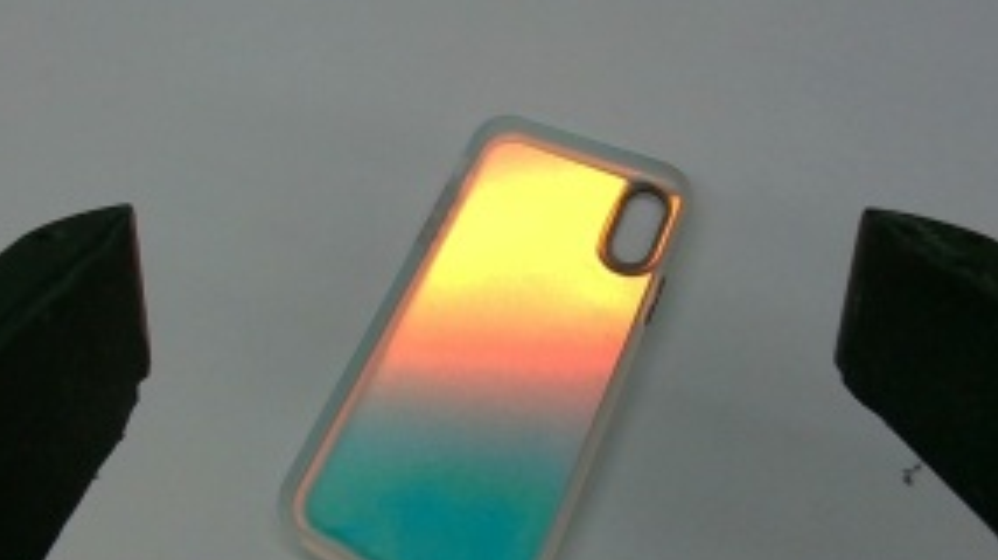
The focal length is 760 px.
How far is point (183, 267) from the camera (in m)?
0.26
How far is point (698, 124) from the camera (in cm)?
25.2
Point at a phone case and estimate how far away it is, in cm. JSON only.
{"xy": [442, 467], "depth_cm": 21.3}
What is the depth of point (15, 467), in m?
0.06
